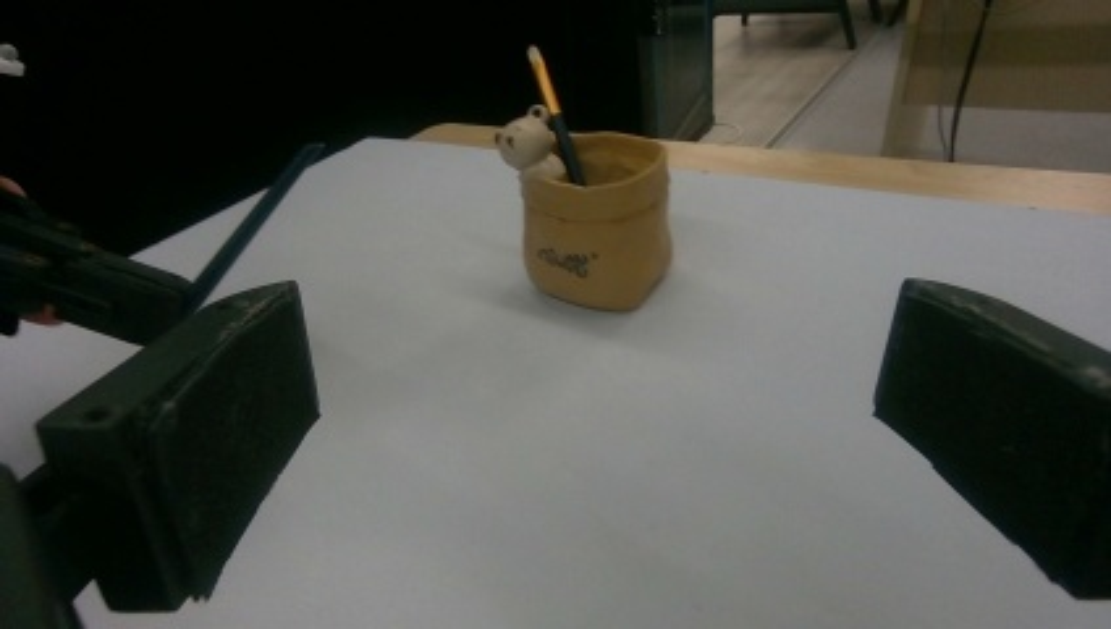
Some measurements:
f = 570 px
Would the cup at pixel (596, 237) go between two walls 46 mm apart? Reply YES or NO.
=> NO
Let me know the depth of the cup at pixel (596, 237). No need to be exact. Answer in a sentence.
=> Along the camera's viewing axis, the cup at pixel (596, 237) is 11 in out.
